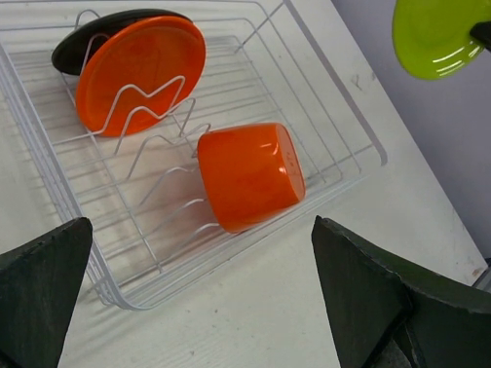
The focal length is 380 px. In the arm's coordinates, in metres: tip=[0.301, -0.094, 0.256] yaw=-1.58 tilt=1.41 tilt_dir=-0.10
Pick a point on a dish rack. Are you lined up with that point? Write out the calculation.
Dish rack: at (135, 184)
Spot straight below the gripper: (71, 333)
Error right in the image ≈ 0.039 m
Error up in the image ≈ 0.157 m
Image right, in the arm's axes = (cos(yaw), sin(yaw)) = (cos(-1.58), sin(-1.58)) = (-0.009, -1.000)
Image up, in the arm's axes = (-sin(yaw), cos(yaw)) = (1.000, -0.009)
Move = error right * image right + error up * image up = 0.039 * (-0.009, -1.000) + 0.157 * (1.000, -0.009) = (0.157, -0.040) m
Goal = tip + move = (0.301, -0.094) + (0.157, -0.040) = (0.458, -0.134) m
Length of the move = sqrt(0.157^2 + (-0.040)^2) = 0.162 m
Lined up (within 0.02 m)? 0.162 >= 0.02, so no
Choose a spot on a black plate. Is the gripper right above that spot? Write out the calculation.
Black plate: at (68, 55)
Spot straight below the gripper: (71, 333)
Error right in the image ≈ -0.063 m
Error up in the image ≈ 0.227 m
Image right, in the arm's axes = (cos(yaw), sin(yaw)) = (cos(-1.58), sin(-1.58)) = (-0.009, -1.000)
Image up, in the arm's axes = (-sin(yaw), cos(yaw)) = (1.000, -0.009)
Move = error right * image right + error up * image up = -0.063 * (-0.009, -1.000) + 0.227 * (1.000, -0.009) = (0.228, 0.061) m
Goal = tip + move = (0.301, -0.094) + (0.228, 0.061) = (0.529, -0.033) m
Length of the move = sqrt(0.228^2 + 0.061^2) = 0.236 m
Lined up (within 0.02 m)? 0.236 >= 0.02, so no
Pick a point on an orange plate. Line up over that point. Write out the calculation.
Orange plate: at (157, 50)
Spot straight below the gripper: (71, 333)
Error right in the image ≈ 0.011 m
Error up in the image ≈ 0.242 m
Image right, in the arm's axes = (cos(yaw), sin(yaw)) = (cos(-1.58), sin(-1.58)) = (-0.009, -1.000)
Image up, in the arm's axes = (-sin(yaw), cos(yaw)) = (1.000, -0.009)
Move = error right * image right + error up * image up = 0.011 * (-0.009, -1.000) + 0.242 * (1.000, -0.009) = (0.242, -0.013) m
Goal = tip + move = (0.301, -0.094) + (0.242, -0.013) = (0.543, -0.107) m
Length of the move = sqrt(0.242^2 + (-0.013)^2) = 0.242 m
Lined up before moving (within 0.02 m)? 0.242 >= 0.02, so no
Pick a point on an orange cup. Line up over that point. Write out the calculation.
Orange cup: at (252, 177)
Spot straight below the gripper: (71, 333)
Error right in the image ≈ 0.114 m
Error up in the image ≈ 0.127 m
Image right, in the arm's axes = (cos(yaw), sin(yaw)) = (cos(-1.58), sin(-1.58)) = (-0.009, -1.000)
Image up, in the arm's axes = (-sin(yaw), cos(yaw)) = (1.000, -0.009)
Move = error right * image right + error up * image up = 0.114 * (-0.009, -1.000) + 0.127 * (1.000, -0.009) = (0.126, -0.115) m
Goal = tip + move = (0.301, -0.094) + (0.126, -0.115) = (0.427, -0.209) m
Length of the move = sqrt(0.126^2 + (-0.115)^2) = 0.171 m
Lined up before moving (within 0.02 m)? 0.171 >= 0.02, so no
